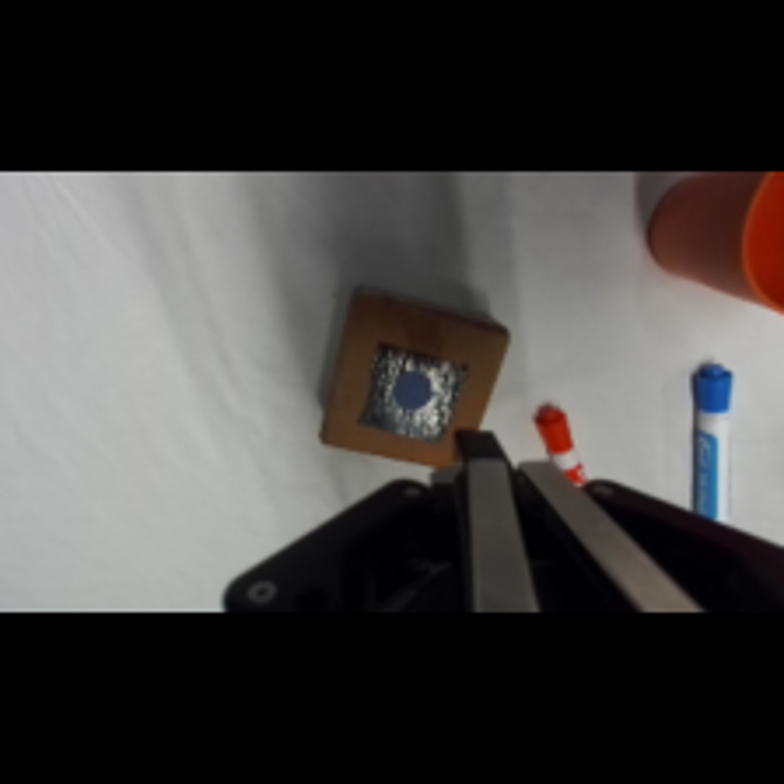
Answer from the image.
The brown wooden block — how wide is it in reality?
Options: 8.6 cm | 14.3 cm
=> 8.6 cm
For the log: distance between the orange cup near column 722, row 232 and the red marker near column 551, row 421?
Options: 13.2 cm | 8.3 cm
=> 13.2 cm
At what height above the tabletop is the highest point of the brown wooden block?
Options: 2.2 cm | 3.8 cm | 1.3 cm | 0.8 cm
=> 3.8 cm
